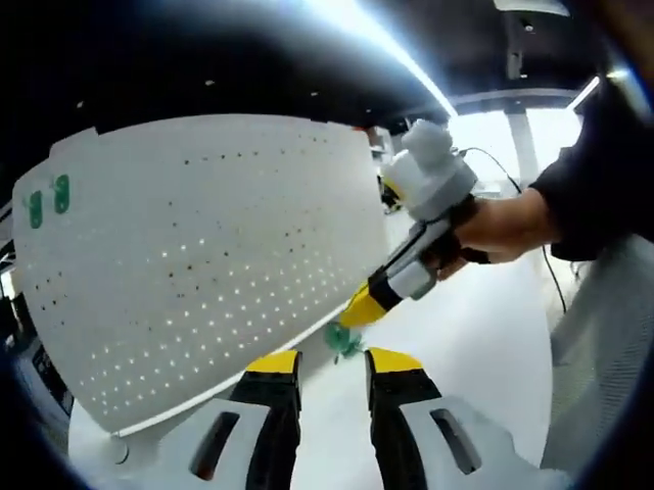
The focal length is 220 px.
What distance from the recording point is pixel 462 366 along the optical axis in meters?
0.20

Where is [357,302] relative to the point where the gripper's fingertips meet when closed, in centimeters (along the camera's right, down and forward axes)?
(2.5, -0.4, 5.9)

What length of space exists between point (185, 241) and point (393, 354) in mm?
245

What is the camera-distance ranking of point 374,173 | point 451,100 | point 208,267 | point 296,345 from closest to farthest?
point 208,267 < point 296,345 < point 374,173 < point 451,100

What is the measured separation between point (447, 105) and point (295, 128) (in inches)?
194.57

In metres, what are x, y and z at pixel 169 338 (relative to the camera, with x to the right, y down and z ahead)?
(-0.196, 0.109, 0.193)

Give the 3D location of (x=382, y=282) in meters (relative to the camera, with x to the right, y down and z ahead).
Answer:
(0.042, 0.027, 0.172)

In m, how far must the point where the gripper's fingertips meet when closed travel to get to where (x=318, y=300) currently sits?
0.26

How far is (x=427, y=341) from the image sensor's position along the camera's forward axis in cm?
26.8

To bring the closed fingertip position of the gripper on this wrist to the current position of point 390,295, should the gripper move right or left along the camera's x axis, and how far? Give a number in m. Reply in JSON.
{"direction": "right", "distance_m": 0.052}

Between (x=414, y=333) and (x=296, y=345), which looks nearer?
(x=414, y=333)

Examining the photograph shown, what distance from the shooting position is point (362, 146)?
1.549 feet

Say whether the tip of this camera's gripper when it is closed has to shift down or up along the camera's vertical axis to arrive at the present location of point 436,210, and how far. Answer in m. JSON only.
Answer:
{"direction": "up", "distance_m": 0.080}

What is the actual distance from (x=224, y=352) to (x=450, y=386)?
0.29 meters

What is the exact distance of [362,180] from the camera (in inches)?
18.45

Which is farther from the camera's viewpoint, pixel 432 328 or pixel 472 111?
pixel 472 111

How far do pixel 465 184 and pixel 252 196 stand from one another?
0.26 m

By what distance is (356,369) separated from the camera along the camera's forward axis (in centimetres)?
25.4

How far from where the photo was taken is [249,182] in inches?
10.91

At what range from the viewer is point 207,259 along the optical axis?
238 mm

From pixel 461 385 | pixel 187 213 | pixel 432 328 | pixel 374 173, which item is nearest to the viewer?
pixel 461 385

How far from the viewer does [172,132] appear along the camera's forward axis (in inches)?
7.36

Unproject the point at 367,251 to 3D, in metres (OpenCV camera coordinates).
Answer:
(0.082, 0.006, 0.483)

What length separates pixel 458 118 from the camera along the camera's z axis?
409.4 cm

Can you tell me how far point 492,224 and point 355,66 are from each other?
10.565ft

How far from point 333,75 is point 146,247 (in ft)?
10.52

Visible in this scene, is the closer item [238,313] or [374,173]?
[238,313]
